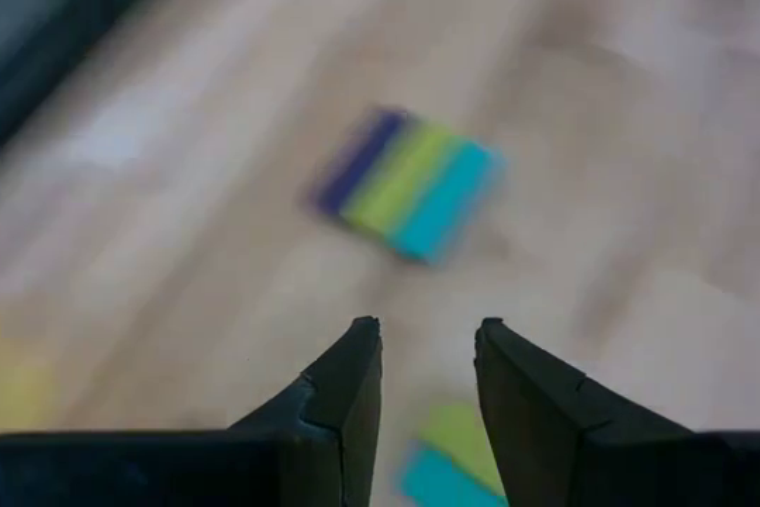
**Question:** Distance of the yellow-green block near column 382, row 203 from the gripper fingertips?
**Answer:** 15.1 centimetres.

